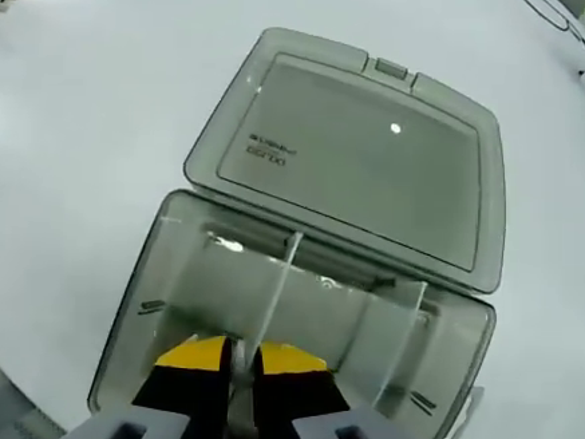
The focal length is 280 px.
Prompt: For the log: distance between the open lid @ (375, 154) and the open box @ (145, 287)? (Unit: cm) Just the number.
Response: 12.6

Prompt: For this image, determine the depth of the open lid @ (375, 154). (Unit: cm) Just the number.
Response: 13.8

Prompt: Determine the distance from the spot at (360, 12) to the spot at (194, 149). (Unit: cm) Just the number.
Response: 20.2

